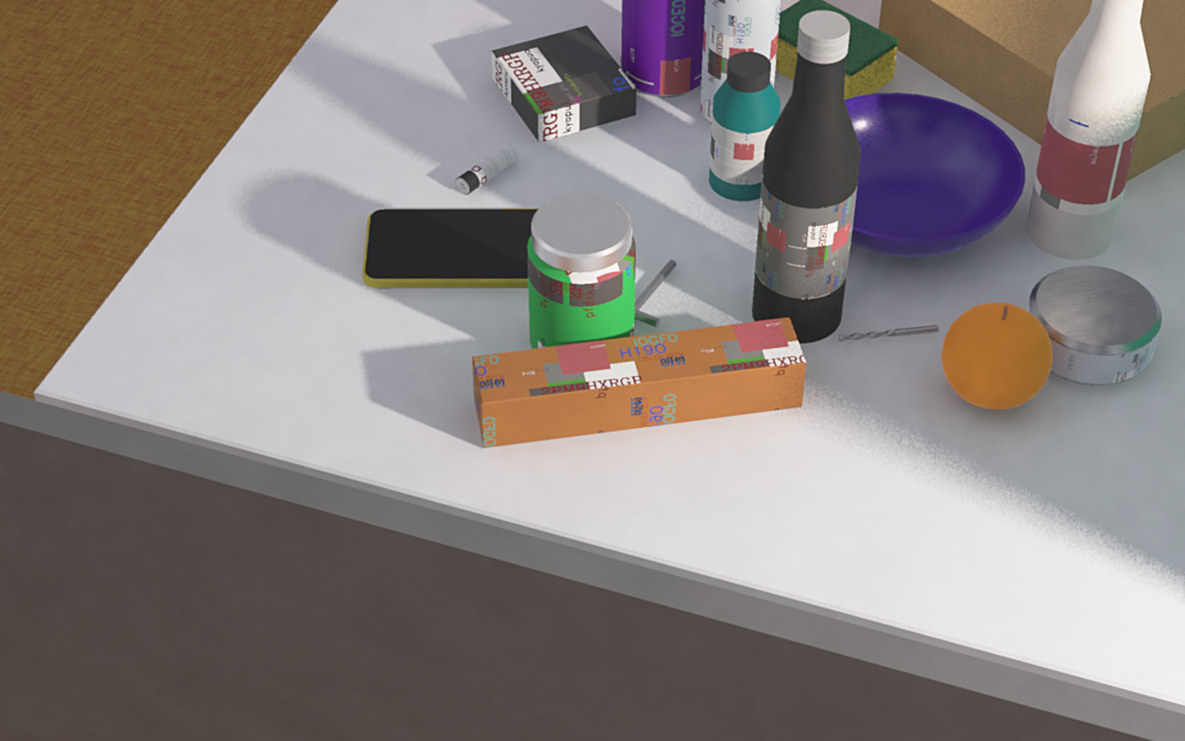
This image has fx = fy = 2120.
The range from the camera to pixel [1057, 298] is 1.4 m.
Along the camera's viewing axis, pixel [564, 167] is 1.5 m out.
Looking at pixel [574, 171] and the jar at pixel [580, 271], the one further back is pixel [574, 171].
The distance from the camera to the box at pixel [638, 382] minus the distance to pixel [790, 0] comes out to -0.4 m.
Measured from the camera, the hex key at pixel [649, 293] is 1.4 m away.
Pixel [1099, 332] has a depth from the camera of 1.4 m.
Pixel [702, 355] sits 1.3 m from the camera.
